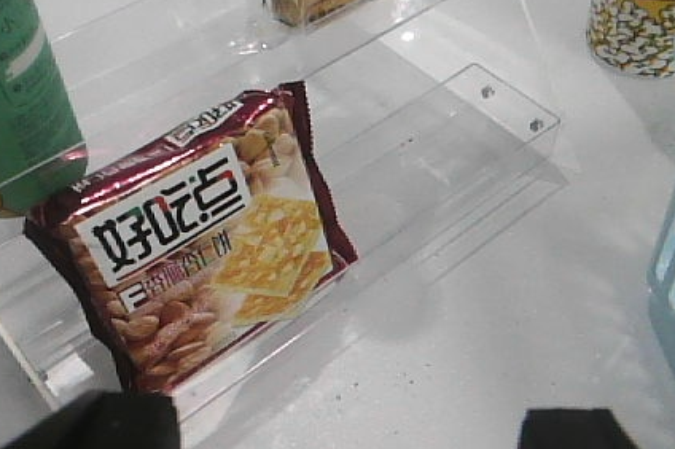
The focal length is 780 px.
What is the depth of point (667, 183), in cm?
51.4
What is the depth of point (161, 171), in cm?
34.6
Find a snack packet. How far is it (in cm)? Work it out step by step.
Location: (196, 241)
Edge pixels: (84, 310), (316, 167)
Size in pixels = √((316 - 84)² + (310 - 167)²) = 273 px
Physical size ≈ 13.4 cm
Depth = focal length × physical size / size in pixels = 780 × 13.4 / 273 = 38.3 cm
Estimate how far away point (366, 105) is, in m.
0.558
